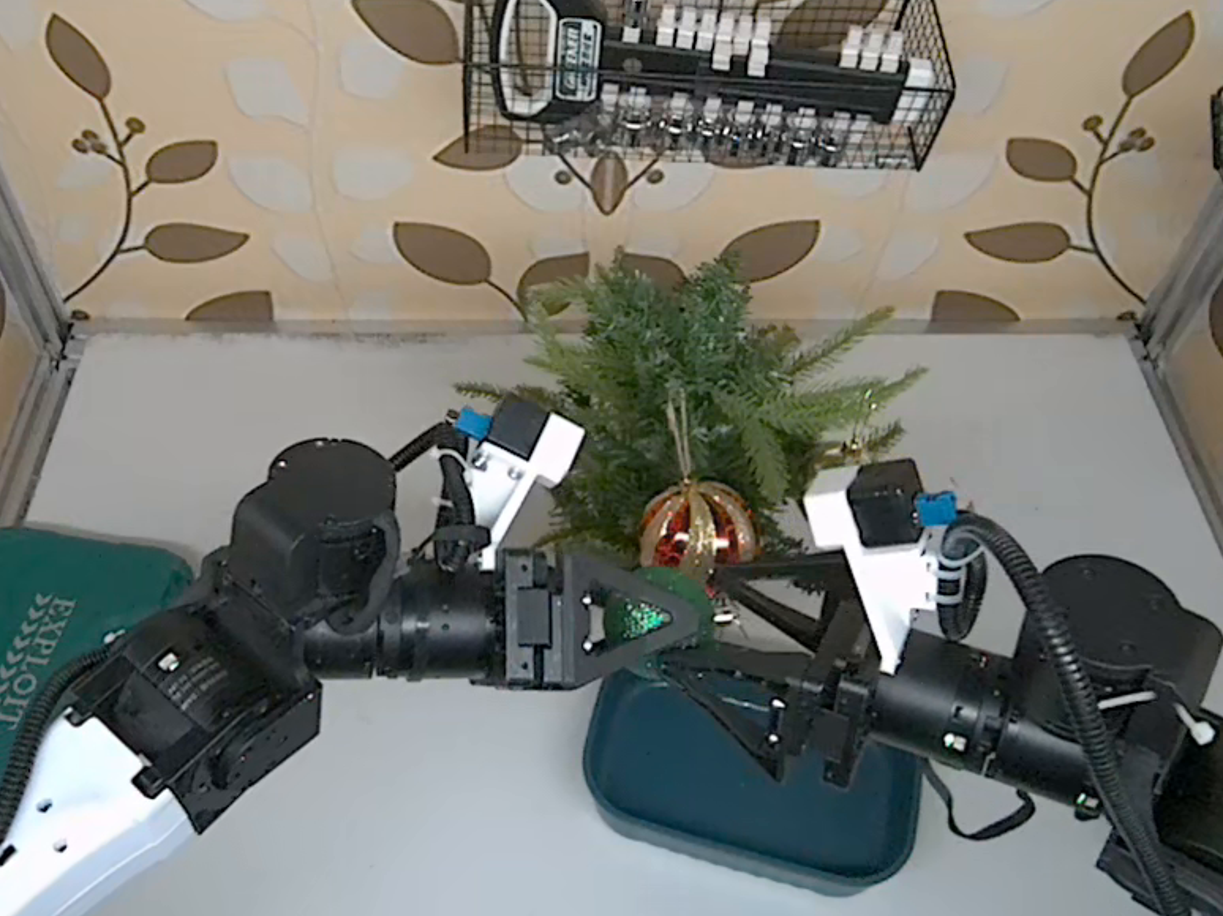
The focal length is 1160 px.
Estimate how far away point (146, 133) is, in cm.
109.2
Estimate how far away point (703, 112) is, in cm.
88.9
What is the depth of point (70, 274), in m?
1.220
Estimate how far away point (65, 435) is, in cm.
115.5
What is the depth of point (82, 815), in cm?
45.9
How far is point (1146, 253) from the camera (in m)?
1.189
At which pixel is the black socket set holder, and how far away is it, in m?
(707, 78), 0.851 m
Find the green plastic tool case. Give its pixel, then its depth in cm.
(19, 610), 96.4 cm
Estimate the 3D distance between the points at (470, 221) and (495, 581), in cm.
67.2
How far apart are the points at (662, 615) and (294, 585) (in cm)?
18.6
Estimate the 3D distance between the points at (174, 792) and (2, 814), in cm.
6.7
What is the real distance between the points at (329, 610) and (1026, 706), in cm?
30.3
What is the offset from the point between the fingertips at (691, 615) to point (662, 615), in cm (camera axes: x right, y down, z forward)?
-1.8, -0.5, -3.3
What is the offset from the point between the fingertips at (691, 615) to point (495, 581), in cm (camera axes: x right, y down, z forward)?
-10.1, -2.2, -4.0
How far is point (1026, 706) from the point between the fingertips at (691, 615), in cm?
17.1
